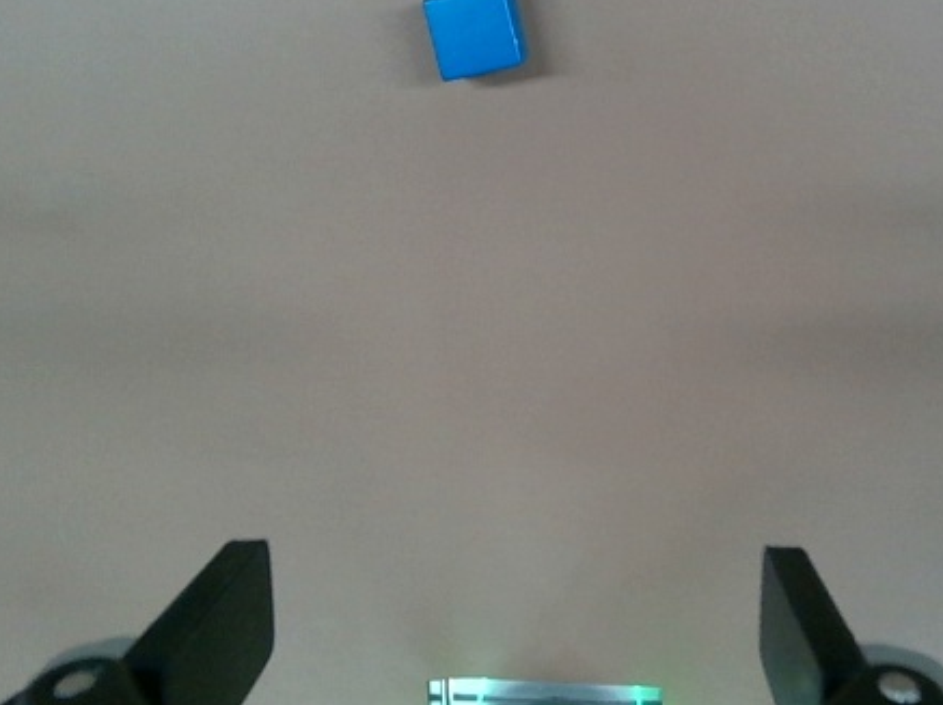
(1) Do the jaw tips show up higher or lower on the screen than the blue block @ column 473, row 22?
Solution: Lower
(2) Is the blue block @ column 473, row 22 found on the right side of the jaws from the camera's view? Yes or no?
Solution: No
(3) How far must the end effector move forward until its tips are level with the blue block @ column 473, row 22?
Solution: About 34.8 cm
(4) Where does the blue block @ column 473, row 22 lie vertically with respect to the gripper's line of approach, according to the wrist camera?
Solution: Up by 16.2 cm
